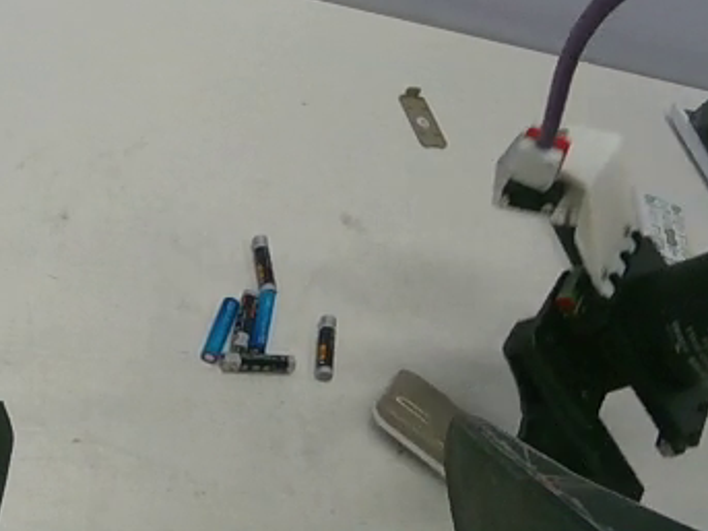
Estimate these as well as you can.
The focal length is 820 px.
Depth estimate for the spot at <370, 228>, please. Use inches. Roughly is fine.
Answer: about 22 in
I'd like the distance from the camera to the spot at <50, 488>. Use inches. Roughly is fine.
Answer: about 14 in
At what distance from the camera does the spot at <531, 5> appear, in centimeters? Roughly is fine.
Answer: about 83 cm
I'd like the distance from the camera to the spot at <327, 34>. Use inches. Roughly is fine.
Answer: about 27 in
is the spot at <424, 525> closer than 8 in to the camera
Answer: no
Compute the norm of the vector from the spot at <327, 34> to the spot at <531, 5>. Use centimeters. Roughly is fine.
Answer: about 24 cm
